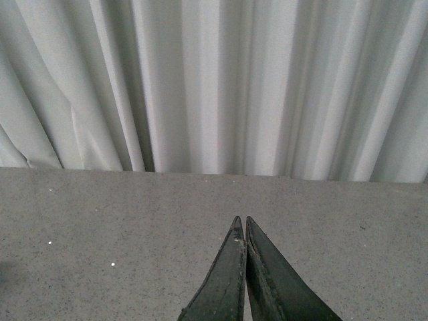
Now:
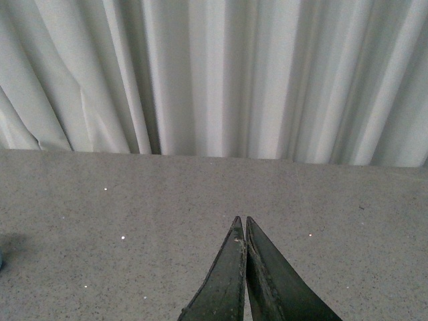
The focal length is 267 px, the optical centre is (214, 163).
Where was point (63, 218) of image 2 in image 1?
[49, 243]
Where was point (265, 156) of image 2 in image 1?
[262, 173]
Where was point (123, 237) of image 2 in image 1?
[113, 264]
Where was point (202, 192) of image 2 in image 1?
[197, 213]
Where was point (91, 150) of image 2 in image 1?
[82, 167]
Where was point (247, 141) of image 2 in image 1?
[243, 157]
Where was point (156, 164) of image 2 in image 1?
[150, 182]
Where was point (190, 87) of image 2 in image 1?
[184, 102]
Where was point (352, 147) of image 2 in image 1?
[350, 162]
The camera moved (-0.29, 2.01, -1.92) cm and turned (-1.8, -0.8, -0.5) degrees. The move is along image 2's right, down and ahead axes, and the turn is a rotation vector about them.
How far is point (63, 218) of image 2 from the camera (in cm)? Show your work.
Same point in image 1: (49, 243)
Lens distortion: small
With the camera's turn undone = (49, 243) rotated by (1.8, 0.8, 0.5) degrees = (55, 232)
Disparity in y = 232 - 218 = 14 px
Pixels from centre = 232 - 163 = 69 px
Depth = (focal length × move down - pixels from centre × move ahead) / disparity = (267 × 2.01 - 69 × (-1.92)) / 14 = (536.67 - (-132.48)) / 14 = 669.15 / 14 = 47.8 cm
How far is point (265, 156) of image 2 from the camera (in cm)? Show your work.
Same point in image 1: (262, 173)
Lens distortion: small
With the camera's turn undone = (262, 173) rotated by (1.8, 0.8, 0.5) degrees = (266, 165)
Disparity in y = 165 - 156 = 9 px, too small to triangulate
Depth ≈ 67.3 cm
